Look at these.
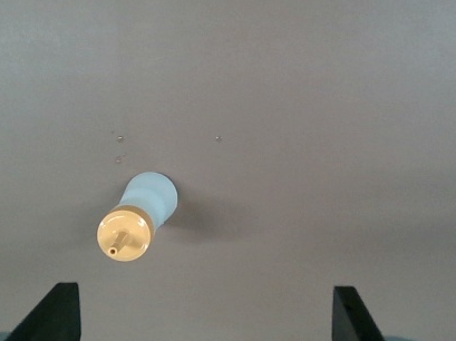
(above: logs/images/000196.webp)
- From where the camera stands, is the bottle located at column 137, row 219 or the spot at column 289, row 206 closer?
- the bottle located at column 137, row 219
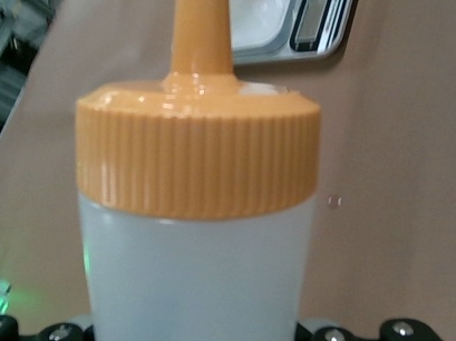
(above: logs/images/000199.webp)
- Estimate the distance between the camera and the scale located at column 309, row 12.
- 15.1 inches
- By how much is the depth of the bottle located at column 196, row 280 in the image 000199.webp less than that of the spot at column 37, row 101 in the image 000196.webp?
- 19.4 inches
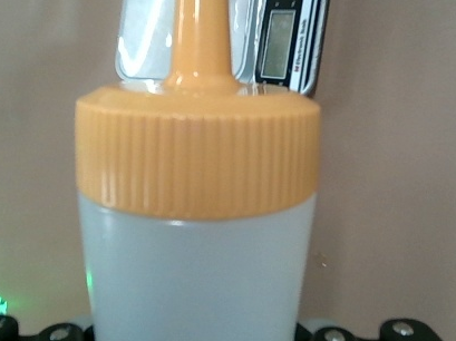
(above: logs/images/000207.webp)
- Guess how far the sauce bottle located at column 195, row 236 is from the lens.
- 3.0 inches
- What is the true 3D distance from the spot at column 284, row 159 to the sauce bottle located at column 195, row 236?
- 0.8 inches
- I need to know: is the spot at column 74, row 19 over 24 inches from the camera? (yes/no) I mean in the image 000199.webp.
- yes
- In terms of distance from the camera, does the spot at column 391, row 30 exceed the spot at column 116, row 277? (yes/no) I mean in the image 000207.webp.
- yes
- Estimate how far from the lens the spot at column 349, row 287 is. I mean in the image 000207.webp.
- 13.0 inches
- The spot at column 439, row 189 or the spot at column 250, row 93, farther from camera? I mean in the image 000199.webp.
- the spot at column 439, row 189
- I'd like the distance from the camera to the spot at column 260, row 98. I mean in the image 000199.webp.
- 3.0 inches
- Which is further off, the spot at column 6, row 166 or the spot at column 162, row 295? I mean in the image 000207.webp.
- the spot at column 6, row 166
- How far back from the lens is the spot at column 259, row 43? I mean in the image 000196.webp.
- 21.7 inches
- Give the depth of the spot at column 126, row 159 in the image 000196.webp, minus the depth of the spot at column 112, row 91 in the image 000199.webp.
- 19.9 inches
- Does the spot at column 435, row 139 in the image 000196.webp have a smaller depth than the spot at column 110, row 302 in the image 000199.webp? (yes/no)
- no
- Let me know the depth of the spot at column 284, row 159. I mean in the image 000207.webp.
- 3.1 inches
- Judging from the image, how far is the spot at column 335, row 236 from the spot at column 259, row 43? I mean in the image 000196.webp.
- 11.1 inches
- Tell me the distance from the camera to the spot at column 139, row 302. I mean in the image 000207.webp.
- 3.2 inches
